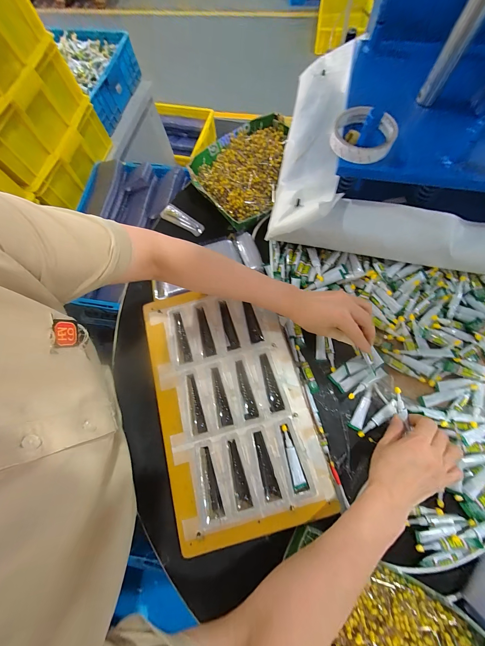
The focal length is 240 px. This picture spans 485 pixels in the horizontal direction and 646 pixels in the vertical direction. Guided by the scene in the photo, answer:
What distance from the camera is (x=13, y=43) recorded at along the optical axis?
1.834 feet

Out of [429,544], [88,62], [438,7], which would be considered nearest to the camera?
[429,544]

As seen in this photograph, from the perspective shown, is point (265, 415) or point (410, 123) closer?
point (265, 415)

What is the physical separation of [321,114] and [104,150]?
0.80 meters

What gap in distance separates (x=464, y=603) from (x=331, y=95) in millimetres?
871

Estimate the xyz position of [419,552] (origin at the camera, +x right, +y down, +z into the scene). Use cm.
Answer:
(24.9, 32.3, 33.4)

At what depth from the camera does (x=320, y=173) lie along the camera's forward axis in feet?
1.42

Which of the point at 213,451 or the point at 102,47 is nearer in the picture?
the point at 213,451

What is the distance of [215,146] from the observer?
54.4cm

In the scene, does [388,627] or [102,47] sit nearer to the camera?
[388,627]

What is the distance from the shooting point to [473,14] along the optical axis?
11.71 inches

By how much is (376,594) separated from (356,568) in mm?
135

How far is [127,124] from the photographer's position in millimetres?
1083

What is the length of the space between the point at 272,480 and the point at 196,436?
128mm

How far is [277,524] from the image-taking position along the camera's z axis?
12.84 inches

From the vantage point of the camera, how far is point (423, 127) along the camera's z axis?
16.25 inches

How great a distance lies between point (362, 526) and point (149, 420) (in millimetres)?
334

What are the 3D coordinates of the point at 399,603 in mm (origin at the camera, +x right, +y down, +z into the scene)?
(204, 365, 308)

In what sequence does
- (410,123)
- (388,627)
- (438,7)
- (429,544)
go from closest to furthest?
(388,627)
(429,544)
(410,123)
(438,7)

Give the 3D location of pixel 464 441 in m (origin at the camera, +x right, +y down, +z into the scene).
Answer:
(0.337, 0.180, 0.361)

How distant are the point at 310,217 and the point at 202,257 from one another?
195 mm

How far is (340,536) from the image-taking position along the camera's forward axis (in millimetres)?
267

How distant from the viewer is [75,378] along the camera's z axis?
22.6cm
